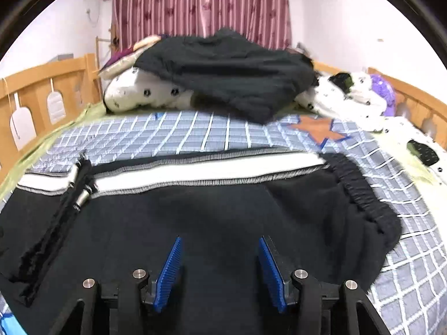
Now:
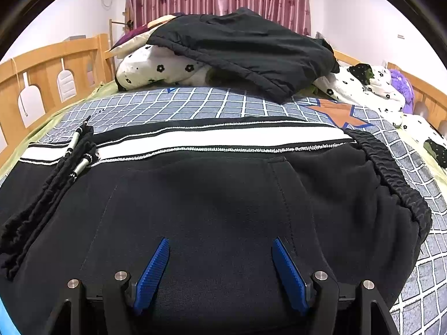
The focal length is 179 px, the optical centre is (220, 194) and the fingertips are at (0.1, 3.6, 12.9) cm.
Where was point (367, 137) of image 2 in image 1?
[338, 160]
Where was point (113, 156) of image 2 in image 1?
[112, 189]
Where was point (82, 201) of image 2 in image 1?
[87, 232]
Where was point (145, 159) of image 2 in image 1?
[142, 193]
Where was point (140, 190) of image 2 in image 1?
[141, 222]
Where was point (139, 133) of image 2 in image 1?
[134, 167]
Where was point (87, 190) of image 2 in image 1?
[90, 221]
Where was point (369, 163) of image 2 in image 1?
[340, 185]
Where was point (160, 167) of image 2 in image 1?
[156, 199]
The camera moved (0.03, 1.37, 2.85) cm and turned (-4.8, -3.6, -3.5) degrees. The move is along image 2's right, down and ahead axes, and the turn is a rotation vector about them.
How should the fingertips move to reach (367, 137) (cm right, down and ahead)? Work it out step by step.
Same point in image 1: (338, 160)
Lens distortion: too large to triangulate
Depth ~ 13.7 cm
Right of the camera ~ 15.9 cm
Down from the camera ~ -6.1 cm
From the fingertips = (right, down, depth) - fingertips = (15.9, -6.1, 13.7) - (0.1, 3.6, 12.9) = (15.8, -9.7, 0.8) cm
Would the fingertips close on that exact spot? no
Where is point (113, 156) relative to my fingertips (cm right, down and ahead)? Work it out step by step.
Same point in image 1: (112, 189)
Lens distortion: significant, but it mostly cancels in the depth
Corrected for the turn = (112, 189) rotated by (4.8, 3.6, 3.5) degrees = (127, 168)
Disparity in x = 127 - 113 = 14 px
Pixels from centre = 127 - 220 = -93 px
Depth = (focal length * move right - pixels from centre * move ahead) / disparity = (179 * 0.03 - (-93) * 2.85) / 14 = (5.37 - (-265.05)) / 14 = 270.42 / 14 = 19.3 cm
Right of the camera ~ -13.4 cm
Down from the camera ~ -4.8 cm
From the fingertips = (right, down, depth) - fingertips = (-13.4, -4.8, 19.3) - (0.1, 3.6, 12.9) = (-13.5, -8.4, 6.4) cm
Would the fingertips close on that exact spot? no
